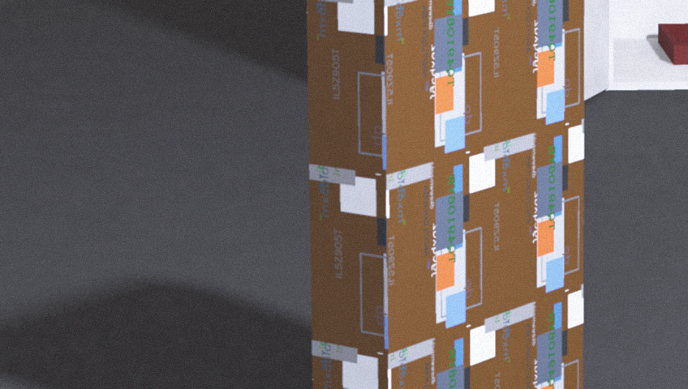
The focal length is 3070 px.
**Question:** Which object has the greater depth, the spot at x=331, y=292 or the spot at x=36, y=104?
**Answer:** the spot at x=36, y=104

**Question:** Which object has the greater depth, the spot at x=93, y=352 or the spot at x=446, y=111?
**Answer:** the spot at x=93, y=352

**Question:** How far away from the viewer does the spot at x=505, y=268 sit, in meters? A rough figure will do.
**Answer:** ~1.8 m

